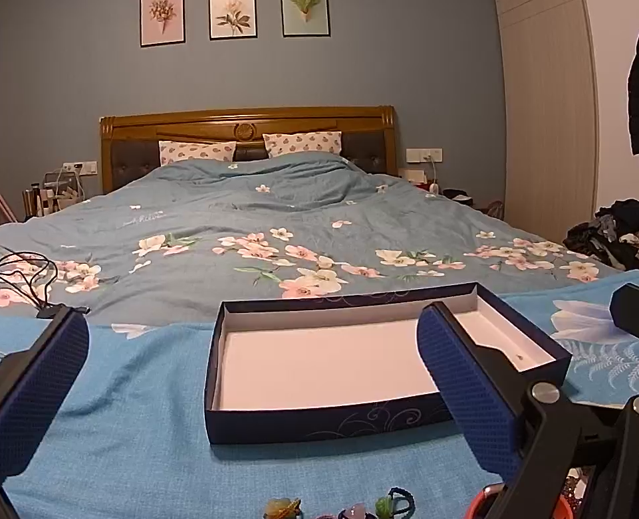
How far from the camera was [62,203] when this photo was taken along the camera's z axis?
2.170 meters

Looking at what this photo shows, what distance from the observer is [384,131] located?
7.776 ft

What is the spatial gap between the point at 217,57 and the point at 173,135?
21.82 inches

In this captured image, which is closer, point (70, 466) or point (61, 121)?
point (70, 466)

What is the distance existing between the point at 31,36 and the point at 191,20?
1.171 metres

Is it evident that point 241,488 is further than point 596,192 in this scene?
No

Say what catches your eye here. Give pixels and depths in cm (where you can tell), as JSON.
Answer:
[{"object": "amber hair tie", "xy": [282, 509]}, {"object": "large bed", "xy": [248, 216]}, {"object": "empty dark-blue box", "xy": [328, 419], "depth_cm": 26.8}]

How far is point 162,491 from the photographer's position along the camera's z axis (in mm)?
212

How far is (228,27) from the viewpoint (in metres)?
2.142

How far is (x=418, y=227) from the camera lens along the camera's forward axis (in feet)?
4.102

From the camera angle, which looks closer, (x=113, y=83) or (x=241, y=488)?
(x=241, y=488)

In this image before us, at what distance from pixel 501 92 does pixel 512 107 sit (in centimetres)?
15.2

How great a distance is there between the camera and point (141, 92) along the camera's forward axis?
2.186 m

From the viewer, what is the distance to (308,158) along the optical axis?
2.102 metres

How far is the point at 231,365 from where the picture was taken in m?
0.365

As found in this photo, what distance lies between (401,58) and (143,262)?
85.88 inches

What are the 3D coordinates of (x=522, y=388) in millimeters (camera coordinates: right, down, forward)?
(45, 30, 80)

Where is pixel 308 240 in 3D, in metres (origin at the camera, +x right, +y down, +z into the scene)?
(-0.028, -0.048, 1.069)
